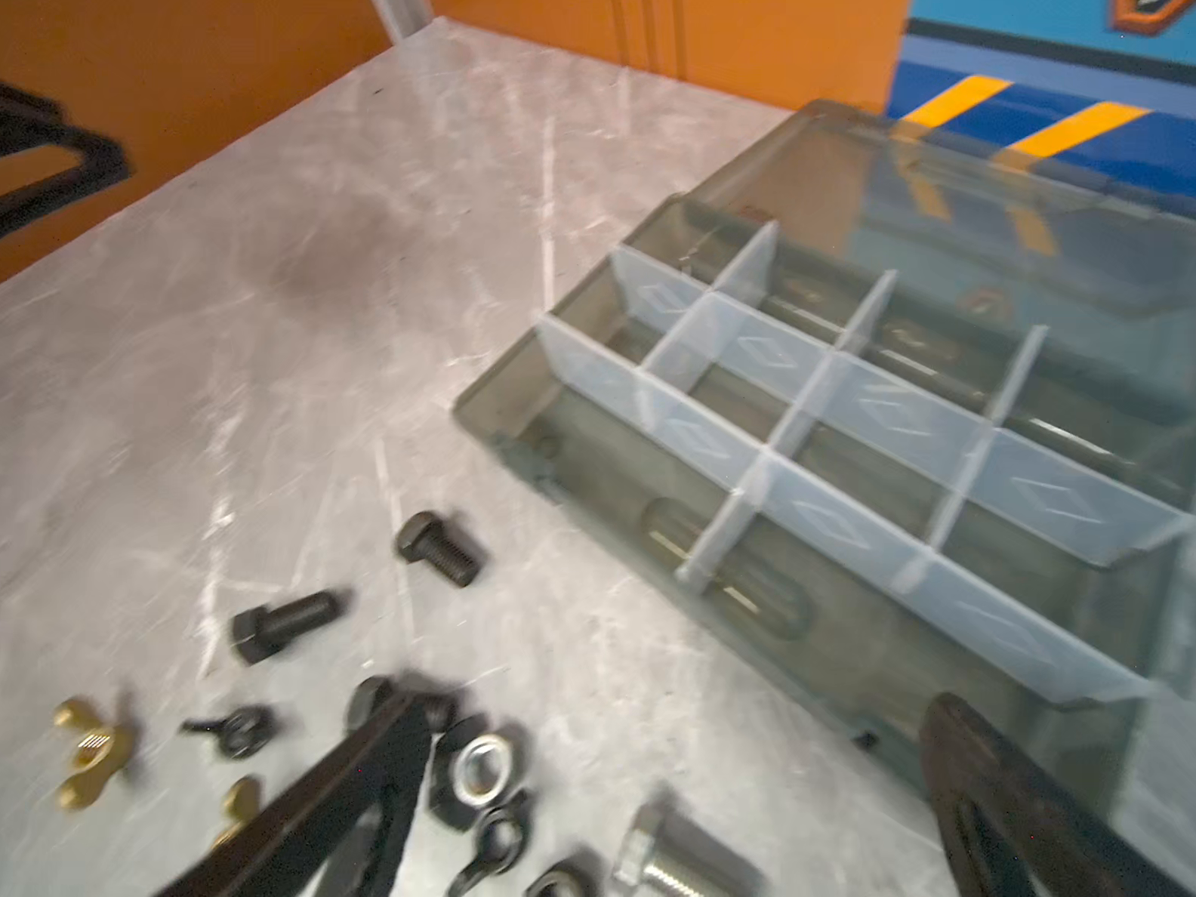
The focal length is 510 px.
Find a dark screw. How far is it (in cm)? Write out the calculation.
Pixel: (425, 543)
Edges: (405, 522), (467, 585)
Apparent span = √((467 − 405)² + (585 − 522)²) = 88 px
True span ≈ 4.4 cm
Distance = focal length × true span ÷ apparent span = 510 × 4.4 ÷ 88 = 25.5 cm
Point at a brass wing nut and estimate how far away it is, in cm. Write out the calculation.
Pixel: (103, 747)
Edges: (92, 707), (97, 798)
Apparent span = √((97 − 92)² + (798 − 707)²) = 91 px
True span ≈ 3.9 cm
Distance = focal length × true span ÷ apparent span = 510 × 3.9 ÷ 91 = 21.9 cm
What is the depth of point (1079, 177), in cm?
36.0
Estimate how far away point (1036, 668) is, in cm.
19.6
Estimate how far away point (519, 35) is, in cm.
58.9
